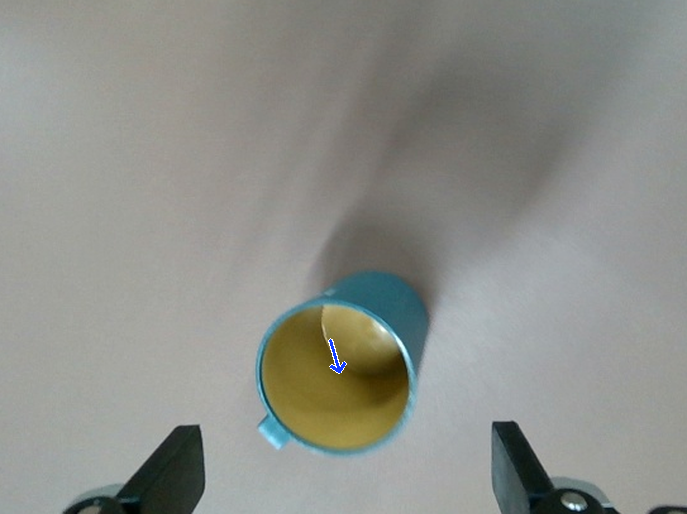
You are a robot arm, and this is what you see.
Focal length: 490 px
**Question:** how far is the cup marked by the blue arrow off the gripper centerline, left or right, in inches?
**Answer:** Left 0.6 inches.

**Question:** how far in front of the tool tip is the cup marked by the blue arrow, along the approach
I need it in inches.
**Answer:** 6.0 inches.

